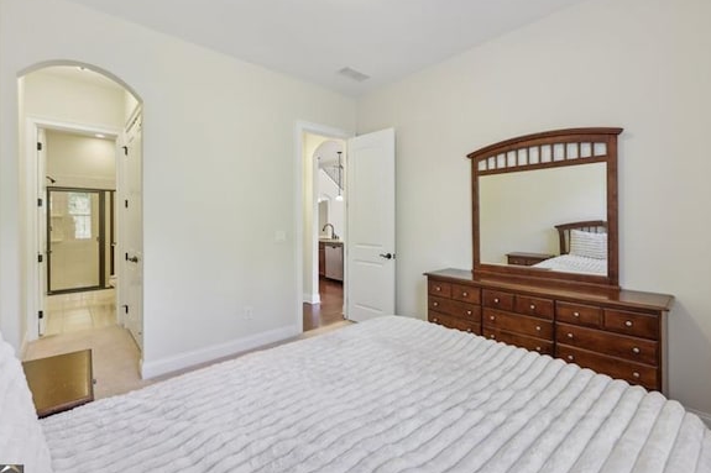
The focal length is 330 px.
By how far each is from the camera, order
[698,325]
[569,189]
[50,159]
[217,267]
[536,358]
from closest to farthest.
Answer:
[536,358]
[698,325]
[569,189]
[217,267]
[50,159]

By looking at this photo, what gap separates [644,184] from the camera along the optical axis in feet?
7.45

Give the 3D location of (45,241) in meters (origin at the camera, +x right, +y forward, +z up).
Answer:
(-3.85, 3.93, -0.06)

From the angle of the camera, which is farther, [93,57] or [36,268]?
[36,268]

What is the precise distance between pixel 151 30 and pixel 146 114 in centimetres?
70

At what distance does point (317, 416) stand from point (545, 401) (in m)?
0.79

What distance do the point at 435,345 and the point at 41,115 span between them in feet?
14.9

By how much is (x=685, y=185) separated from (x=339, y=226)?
598cm

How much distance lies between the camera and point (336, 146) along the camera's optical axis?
6517 mm

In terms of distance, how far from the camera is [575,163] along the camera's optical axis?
253 cm

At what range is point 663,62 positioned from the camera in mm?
2171

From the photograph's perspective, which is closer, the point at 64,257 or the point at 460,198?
the point at 460,198

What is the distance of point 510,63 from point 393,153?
53.2 inches

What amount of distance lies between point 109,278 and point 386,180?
615 centimetres

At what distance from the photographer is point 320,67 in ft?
11.0

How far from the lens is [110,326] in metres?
3.97

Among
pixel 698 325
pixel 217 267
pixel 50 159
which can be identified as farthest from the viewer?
pixel 50 159

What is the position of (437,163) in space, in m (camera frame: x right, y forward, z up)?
(0.84, 3.45, 0.76)

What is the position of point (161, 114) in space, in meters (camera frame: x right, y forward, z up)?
(-1.64, 2.68, 1.03)

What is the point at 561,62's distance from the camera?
2600mm

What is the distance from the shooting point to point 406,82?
145 inches

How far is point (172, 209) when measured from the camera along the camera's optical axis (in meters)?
2.78
